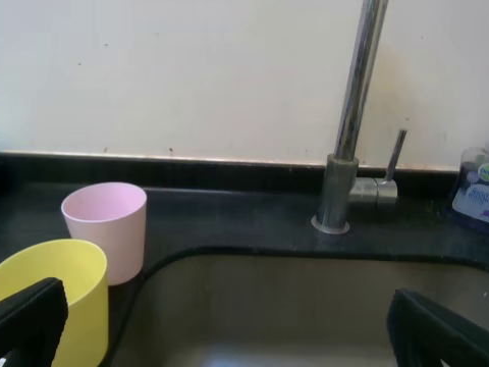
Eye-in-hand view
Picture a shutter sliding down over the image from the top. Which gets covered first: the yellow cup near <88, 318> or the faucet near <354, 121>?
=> the faucet
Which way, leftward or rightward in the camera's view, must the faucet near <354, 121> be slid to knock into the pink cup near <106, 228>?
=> leftward
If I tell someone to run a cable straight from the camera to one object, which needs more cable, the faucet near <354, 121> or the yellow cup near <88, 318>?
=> the faucet
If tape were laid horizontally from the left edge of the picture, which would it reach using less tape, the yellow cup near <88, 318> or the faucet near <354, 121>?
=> the yellow cup
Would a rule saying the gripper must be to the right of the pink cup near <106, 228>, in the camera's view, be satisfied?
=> yes
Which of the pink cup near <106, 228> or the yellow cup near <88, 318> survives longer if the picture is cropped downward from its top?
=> the yellow cup
